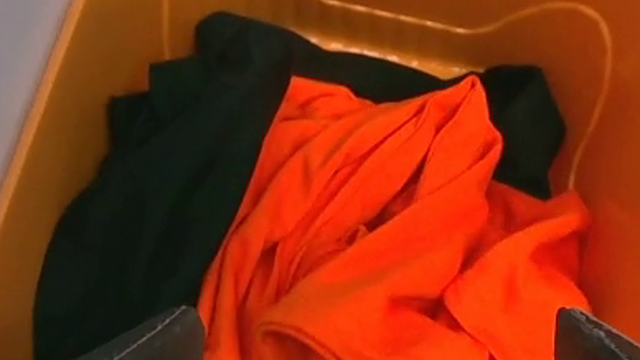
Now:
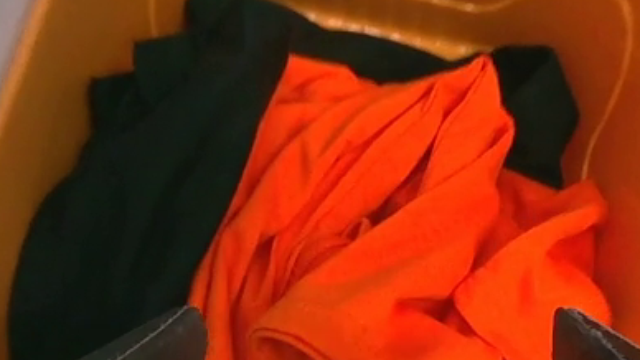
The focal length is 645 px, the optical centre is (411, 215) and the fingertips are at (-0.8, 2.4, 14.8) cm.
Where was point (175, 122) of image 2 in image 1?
[187, 136]
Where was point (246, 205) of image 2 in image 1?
[252, 213]
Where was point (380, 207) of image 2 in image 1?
[376, 215]
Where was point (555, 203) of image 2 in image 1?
[540, 212]
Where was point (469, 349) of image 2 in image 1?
[457, 343]
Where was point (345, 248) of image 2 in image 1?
[343, 252]
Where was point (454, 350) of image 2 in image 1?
[443, 345]
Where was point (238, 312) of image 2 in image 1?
[244, 311]
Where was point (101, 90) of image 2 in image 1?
[119, 108]
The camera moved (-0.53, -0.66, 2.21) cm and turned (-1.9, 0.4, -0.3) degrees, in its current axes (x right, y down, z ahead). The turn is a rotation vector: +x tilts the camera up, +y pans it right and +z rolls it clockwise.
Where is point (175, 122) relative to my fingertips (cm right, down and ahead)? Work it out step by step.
In image 1: (187, 136)
Lens distortion: small
Without the rotation = (187, 136) rotated by (1.9, -0.4, 0.3) degrees = (181, 113)
Shift in y = 113 - 122 = -9 px, too small to triangulate
Depth ≈ 25.2 cm
Right of the camera = (x - centre x) × depth / focal length = (175 - 411) × 25.2 / 645 = -9.2 cm
Down from the camera = (y - centre y) × depth / focal length = (122 - 215) × 25.2 / 645 = -3.6 cm
Offset = (right, down, depth) - fingertips = (-9.2, -3.6, 25.2) - (-0.8, 2.4, 14.8) = (-8.4, -6.0, 10.4) cm
Between the fingers? no
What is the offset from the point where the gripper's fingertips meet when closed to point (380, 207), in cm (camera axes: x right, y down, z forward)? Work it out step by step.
In image 1: (376, 215)
Lens distortion: small, but there's too little parallax to triangulate reliably
Depth ≈ 30.3 cm
Right of the camera = (x - centre x) × depth / focal length = (380 - 411) × 30.3 / 645 = -1.5 cm
Down from the camera = (y - centre y) × depth / focal length = (207 - 215) × 30.3 / 645 = -0.4 cm
Offset = (right, down, depth) - fingertips = (-1.5, -0.4, 30.3) - (-0.8, 2.4, 14.8) = (-0.7, -2.8, 15.5) cm
Between the fingers? no
